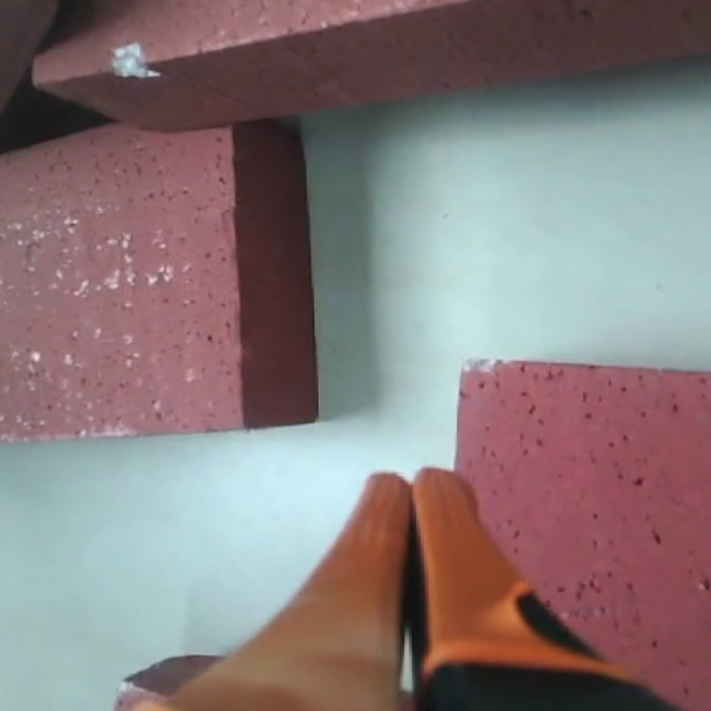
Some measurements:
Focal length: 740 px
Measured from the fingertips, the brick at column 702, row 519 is 3.8 inches away.
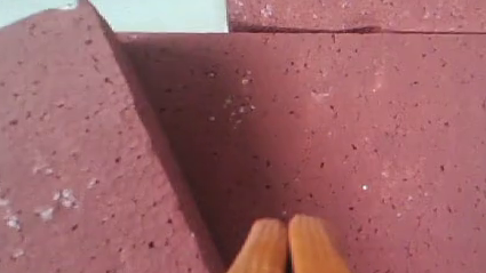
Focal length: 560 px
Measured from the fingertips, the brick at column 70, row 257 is 3.6 inches away.
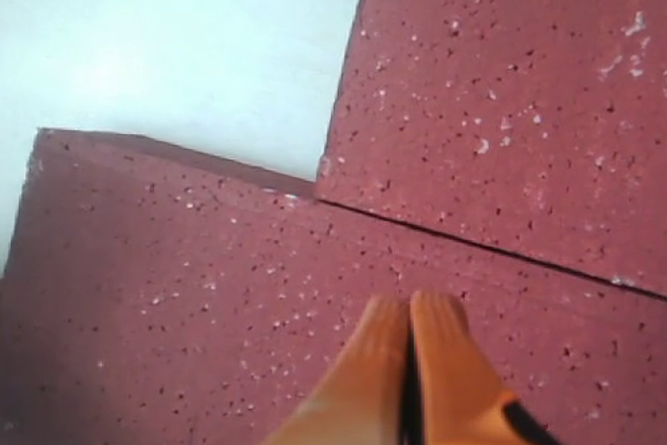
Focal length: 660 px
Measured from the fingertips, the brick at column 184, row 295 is 4.9 inches away.
